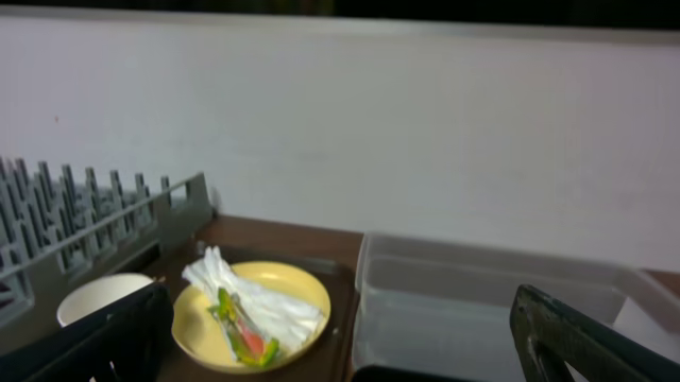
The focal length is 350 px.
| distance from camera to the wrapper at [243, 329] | 36 centimeters |
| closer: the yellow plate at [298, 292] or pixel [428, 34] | the yellow plate at [298, 292] |
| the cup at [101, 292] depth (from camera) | 34 centimeters |
